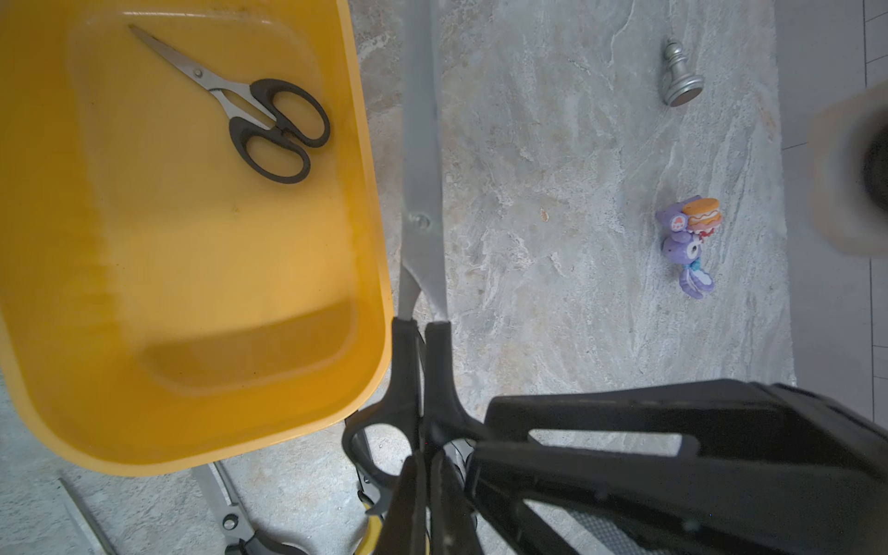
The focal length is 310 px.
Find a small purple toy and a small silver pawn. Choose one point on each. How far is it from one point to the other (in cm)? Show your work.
Small purple toy: at (689, 218), depth ≈ 29.1 cm
Small silver pawn: at (686, 85), depth ≈ 28.2 cm
Difference in the image plane ≈ 11.1 cm
Depth difference = 29.1 - 28.2 = 0.9 cm
Distance = √(difference in the image plane² + depth difference²) = √(11.1² + 0.9²) = 11.1 cm
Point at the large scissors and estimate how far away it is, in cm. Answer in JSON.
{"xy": [245, 128], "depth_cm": 18.8}
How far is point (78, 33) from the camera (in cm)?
16.5
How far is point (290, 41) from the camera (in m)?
0.19
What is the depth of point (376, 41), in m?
0.21
